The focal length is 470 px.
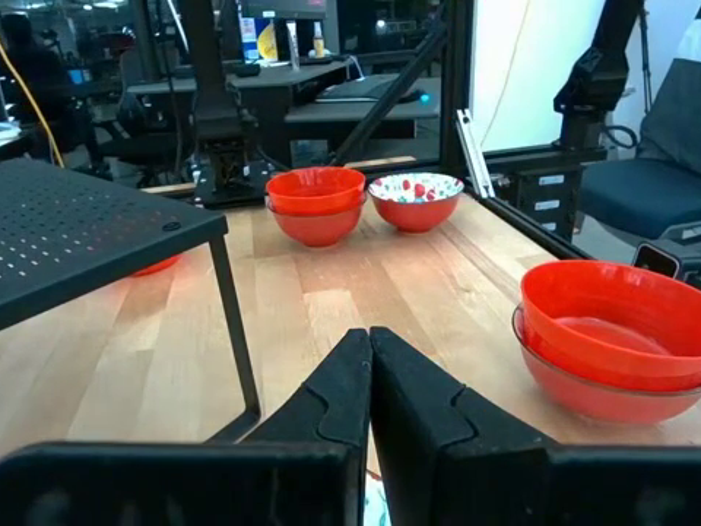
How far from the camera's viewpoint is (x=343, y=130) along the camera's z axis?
1085mm

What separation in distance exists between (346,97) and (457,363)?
1.04 metres

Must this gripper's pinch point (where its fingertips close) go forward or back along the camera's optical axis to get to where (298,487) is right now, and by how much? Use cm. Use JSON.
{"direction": "back", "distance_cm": 7.5}

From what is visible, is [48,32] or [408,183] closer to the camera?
[408,183]

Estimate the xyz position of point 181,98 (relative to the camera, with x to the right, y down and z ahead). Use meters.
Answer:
(-0.413, -0.402, 1.137)

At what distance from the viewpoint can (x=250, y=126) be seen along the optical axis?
688mm

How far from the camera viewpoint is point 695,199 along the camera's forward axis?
1.55 metres

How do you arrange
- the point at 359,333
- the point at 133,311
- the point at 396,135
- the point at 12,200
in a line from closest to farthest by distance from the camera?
1. the point at 359,333
2. the point at 12,200
3. the point at 133,311
4. the point at 396,135

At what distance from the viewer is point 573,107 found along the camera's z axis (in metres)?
0.83

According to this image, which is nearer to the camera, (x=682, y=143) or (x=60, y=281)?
(x=60, y=281)

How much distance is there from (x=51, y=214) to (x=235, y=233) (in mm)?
363

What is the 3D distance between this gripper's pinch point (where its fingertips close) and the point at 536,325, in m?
0.21

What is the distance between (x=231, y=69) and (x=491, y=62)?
2.47 m

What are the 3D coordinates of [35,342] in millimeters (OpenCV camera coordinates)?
(-293, 74, 422)

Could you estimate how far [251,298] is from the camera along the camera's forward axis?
47.8cm

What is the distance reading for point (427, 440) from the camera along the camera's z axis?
0.06 m

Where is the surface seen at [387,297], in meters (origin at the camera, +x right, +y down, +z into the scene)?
(0.036, 0.034, 0.468)

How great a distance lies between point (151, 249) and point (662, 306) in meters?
0.33

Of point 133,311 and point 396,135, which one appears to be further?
point 396,135

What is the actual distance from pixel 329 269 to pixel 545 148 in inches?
21.82

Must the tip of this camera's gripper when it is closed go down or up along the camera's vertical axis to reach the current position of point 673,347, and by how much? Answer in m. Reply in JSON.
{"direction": "down", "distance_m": 0.036}

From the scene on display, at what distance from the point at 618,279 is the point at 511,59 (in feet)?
10.67

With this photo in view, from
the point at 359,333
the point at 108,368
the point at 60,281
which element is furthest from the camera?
the point at 108,368

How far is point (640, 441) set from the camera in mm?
295

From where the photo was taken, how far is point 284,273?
0.52 m

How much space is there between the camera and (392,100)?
2.439ft

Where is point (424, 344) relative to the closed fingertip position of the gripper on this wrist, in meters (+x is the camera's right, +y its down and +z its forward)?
(0.056, 0.047, 0.285)
